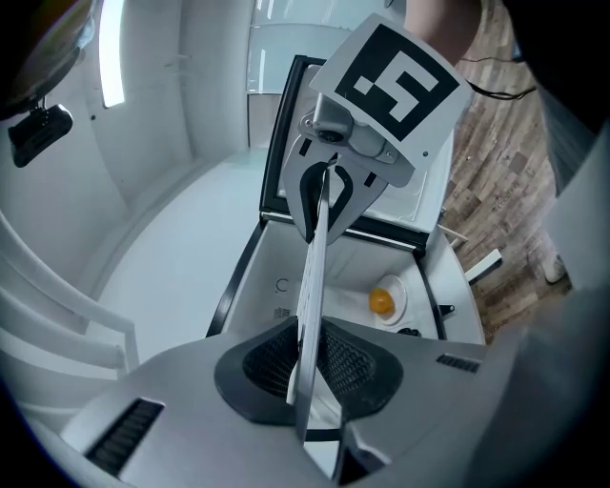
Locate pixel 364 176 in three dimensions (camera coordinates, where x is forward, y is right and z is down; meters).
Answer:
(0.116, 0.053, -0.060)

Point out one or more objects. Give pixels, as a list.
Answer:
- shelf [313, 286]

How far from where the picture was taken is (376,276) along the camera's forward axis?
15.16 inches

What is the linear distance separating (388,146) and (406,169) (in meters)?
0.025

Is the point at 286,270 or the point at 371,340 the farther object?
the point at 286,270

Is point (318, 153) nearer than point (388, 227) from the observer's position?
Yes

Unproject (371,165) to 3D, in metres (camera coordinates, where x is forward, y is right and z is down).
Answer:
(0.107, 0.057, -0.067)

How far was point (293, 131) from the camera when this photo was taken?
22.8cm

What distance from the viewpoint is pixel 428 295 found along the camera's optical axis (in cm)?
26.4

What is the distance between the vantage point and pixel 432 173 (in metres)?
0.241

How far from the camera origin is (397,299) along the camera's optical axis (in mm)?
331

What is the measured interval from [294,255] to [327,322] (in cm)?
28.0

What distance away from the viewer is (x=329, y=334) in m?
0.081

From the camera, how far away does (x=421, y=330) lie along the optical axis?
9.66 inches

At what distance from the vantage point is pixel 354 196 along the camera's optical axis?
12.8 centimetres

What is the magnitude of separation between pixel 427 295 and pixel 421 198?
22.5 cm

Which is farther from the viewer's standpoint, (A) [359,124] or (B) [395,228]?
(B) [395,228]

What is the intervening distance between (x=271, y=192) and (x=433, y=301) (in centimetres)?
44.0
